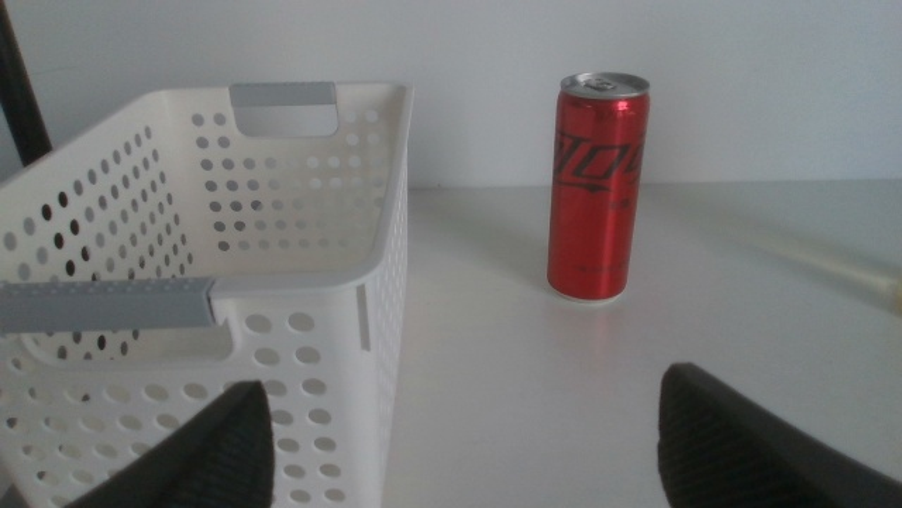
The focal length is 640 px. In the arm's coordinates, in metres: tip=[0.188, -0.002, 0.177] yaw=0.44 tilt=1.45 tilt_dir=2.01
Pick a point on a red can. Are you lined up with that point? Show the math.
Red can: pixel (596, 186)
Going straight down, the gripper lands: below the picture
Gap right in the picture ≈ 0.088 m
Gap up in the picture ≈ 0.283 m
Picture right, in the arm's axes = (cos(yaw), sin(yaw)) = (cos(0.44), sin(0.44)) = (0.905, 0.426)
Picture up, in the arm's axes = (-sin(yaw), cos(yaw)) = (-0.426, 0.905)
Move = gap right × picture right + gap up × picture up = 0.088 × (0.905, 0.426) + 0.283 × (-0.426, 0.905) = (-0.041, 0.294) m
New position = tip + move = (0.188, -0.002) + (-0.041, 0.294) = (0.147, 0.292) m
Distance to move = √((-0.041)² + 0.294²) = 0.297 m
Lined up (within 0.02 m)? 0.297 ≥ 0.02, so no
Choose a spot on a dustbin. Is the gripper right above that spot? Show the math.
Dustbin: pixel (282, 212)
Going straight down, the gripper lands: below the picture
Gap right in the picture ≈ -0.130 m
Gap up in the picture ≈ 0.352 m
Picture right, in the arm's axes = (cos(yaw), sin(yaw)) = (cos(0.44), sin(0.44)) = (0.905, 0.426)
Picture up, in the arm's axes = (-sin(yaw), cos(yaw)) = (-0.426, 0.905)
Move = gap right × picture right + gap up × picture up = -0.130 × (0.905, 0.426) + 0.352 × (-0.426, 0.905) = (-0.268, 0.263) m
New position = tip + move = (0.188, -0.002) + (-0.268, 0.263) = (-0.080, 0.261) m
Distance to move = √((-0.268)² + 0.263²) = 0.375 m
Lined up (within 0.02 m)? 0.375 ≥ 0.02, so no
